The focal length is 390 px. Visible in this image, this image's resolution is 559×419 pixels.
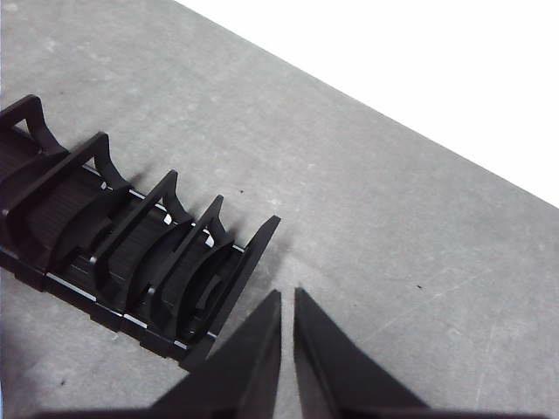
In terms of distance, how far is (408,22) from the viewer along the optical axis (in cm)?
53.7

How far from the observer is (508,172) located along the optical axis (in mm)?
624

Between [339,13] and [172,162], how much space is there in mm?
331

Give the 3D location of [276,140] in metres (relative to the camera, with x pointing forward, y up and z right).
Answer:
(0.509, 0.088, -0.013)

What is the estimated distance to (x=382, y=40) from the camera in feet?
1.852

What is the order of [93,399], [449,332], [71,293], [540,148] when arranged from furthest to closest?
1. [540,148]
2. [449,332]
3. [71,293]
4. [93,399]

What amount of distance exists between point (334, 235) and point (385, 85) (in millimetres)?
290

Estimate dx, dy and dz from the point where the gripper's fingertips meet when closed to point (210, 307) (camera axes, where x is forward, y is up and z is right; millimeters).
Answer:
(202, -52, -64)

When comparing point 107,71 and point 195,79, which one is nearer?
point 107,71

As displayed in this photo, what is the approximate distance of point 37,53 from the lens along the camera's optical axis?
1.498ft

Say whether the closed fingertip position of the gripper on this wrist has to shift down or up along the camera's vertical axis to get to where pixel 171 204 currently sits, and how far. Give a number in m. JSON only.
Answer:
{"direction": "up", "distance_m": 0.033}

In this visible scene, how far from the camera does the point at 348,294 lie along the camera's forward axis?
0.402 meters

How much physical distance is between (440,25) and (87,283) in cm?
51.6

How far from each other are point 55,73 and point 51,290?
27.2 cm

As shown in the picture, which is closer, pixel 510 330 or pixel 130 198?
pixel 130 198

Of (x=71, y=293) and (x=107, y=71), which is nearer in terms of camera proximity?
(x=71, y=293)

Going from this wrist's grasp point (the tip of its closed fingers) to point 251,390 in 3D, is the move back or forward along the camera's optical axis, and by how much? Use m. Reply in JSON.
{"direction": "back", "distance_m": 0.050}

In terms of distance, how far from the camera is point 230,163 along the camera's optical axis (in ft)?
1.494

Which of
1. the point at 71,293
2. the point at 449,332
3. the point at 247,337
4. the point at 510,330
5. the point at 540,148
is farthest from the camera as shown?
the point at 540,148

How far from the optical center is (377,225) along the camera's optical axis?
47.5 cm

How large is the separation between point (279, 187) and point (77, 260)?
225mm

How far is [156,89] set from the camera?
0.489 meters

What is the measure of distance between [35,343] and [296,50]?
52.3cm

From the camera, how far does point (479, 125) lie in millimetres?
592

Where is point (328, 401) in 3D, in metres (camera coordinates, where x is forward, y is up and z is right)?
(0.070, -0.034, 0.007)

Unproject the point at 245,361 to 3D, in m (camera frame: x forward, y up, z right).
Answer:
(0.080, -0.031, -0.008)

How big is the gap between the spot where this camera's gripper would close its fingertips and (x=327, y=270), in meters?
0.293
